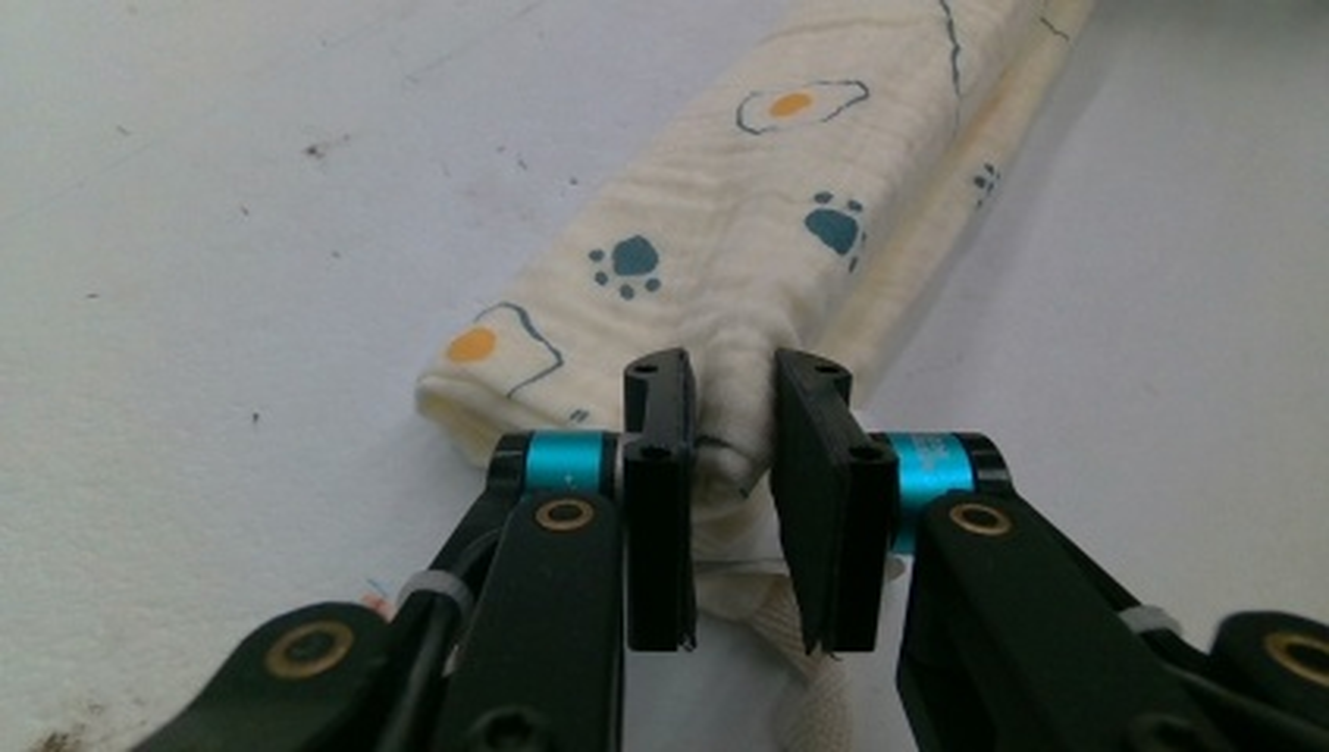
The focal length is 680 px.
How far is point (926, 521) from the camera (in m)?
0.07
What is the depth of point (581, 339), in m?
0.12
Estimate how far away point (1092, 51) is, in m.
0.23
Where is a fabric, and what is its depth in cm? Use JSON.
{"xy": [763, 242], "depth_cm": 12.0}
